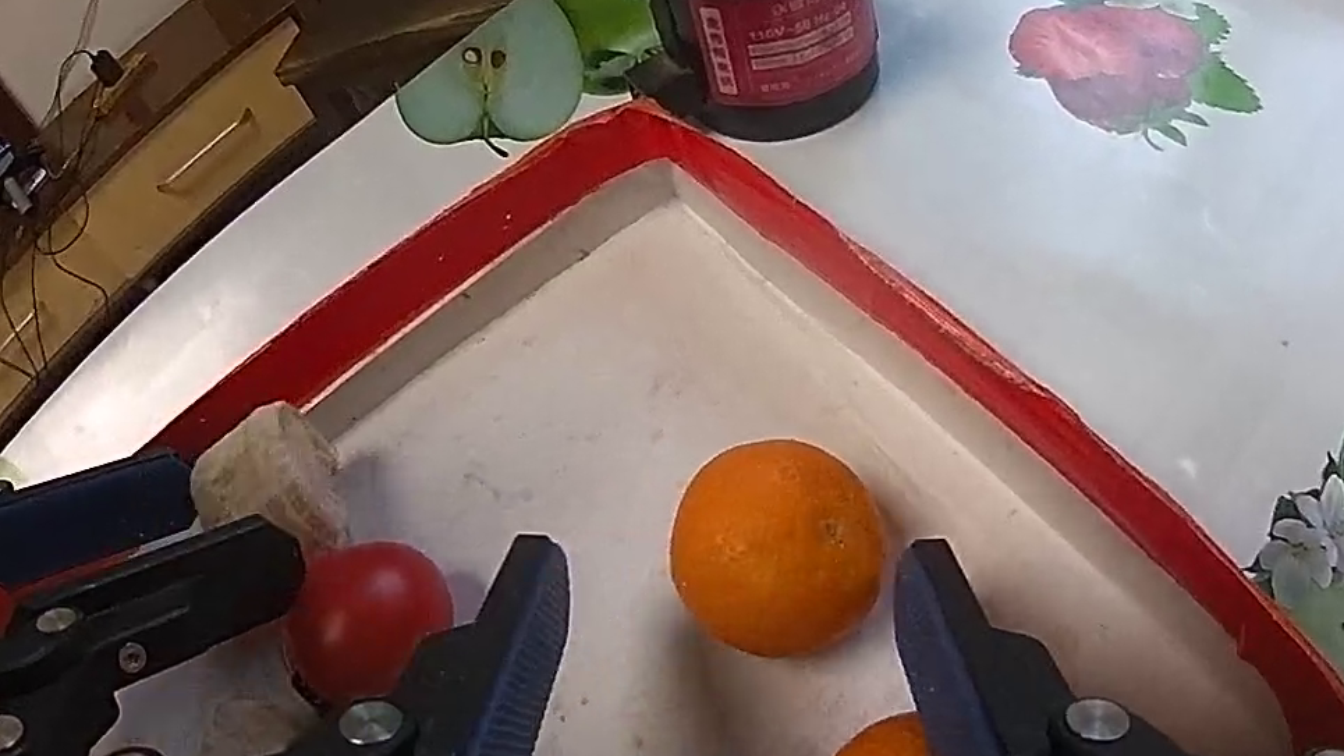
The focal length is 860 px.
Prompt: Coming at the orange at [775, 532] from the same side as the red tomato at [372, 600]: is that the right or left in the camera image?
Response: left

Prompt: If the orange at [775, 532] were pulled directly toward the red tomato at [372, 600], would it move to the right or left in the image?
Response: left

